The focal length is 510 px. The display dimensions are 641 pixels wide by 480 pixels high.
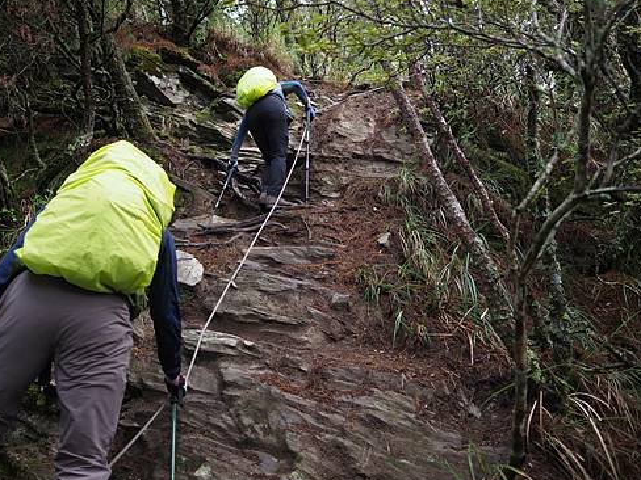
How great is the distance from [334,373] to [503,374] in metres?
1.30

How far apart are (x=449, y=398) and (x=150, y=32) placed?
7.98 metres

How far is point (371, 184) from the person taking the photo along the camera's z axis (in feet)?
22.3

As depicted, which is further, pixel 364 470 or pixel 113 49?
pixel 113 49

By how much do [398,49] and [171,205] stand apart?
5.46 feet

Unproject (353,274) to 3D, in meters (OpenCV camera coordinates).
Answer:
(0.33, 0.34, 5.11)

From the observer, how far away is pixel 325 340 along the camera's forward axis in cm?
444

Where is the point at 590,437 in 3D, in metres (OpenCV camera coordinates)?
(1.75, 1.28, 3.46)

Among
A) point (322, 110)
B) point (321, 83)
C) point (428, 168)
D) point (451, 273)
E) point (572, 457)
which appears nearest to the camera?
point (572, 457)

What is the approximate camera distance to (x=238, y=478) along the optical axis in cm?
323

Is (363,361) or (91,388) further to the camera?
(363,361)

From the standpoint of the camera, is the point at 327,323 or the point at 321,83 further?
the point at 321,83

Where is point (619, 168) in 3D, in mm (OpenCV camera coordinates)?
(1770, -427, 3110)

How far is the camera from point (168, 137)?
750 centimetres

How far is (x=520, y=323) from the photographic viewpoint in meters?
2.63

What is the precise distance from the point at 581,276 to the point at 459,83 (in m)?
2.76

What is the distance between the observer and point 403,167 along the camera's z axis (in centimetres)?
683

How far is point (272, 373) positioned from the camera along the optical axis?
4.00m

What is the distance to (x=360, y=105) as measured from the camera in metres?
9.41

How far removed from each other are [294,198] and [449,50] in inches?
112

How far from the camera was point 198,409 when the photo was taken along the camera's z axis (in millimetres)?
3663

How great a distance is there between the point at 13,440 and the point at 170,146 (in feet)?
15.4

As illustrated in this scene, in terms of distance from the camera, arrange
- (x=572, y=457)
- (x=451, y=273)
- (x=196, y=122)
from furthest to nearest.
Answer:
(x=196, y=122) > (x=451, y=273) > (x=572, y=457)
